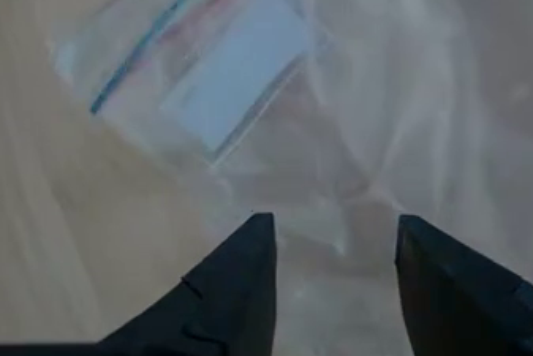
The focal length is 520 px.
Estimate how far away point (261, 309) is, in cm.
8.1
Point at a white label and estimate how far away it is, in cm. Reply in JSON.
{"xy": [217, 94], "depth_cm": 15.7}
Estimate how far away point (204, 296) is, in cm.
6.7
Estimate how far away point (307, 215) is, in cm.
14.9
